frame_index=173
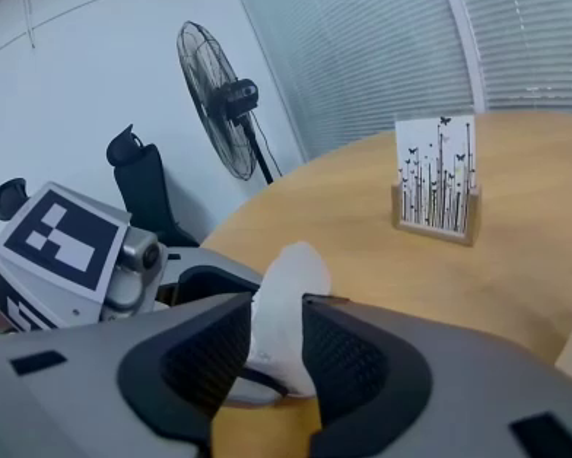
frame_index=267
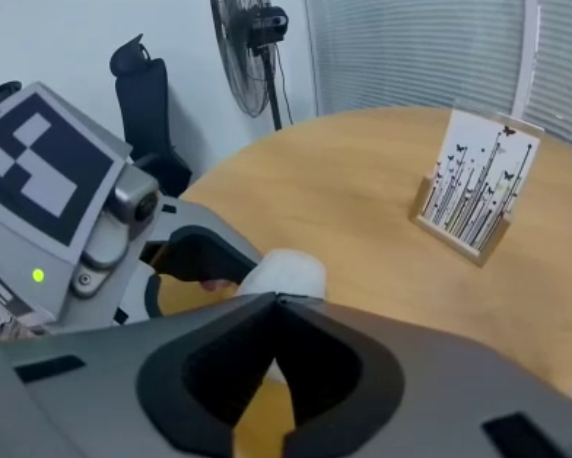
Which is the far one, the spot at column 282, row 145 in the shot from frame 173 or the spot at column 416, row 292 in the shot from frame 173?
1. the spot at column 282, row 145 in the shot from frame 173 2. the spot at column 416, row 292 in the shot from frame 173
1
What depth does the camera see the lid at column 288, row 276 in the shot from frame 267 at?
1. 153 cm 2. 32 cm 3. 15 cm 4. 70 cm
3
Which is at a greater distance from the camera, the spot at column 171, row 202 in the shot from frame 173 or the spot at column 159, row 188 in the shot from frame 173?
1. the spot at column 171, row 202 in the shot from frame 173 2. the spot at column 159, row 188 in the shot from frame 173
1
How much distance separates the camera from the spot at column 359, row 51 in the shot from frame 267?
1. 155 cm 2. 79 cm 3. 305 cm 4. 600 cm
2
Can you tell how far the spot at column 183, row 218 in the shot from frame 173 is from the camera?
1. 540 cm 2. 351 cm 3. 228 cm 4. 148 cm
4
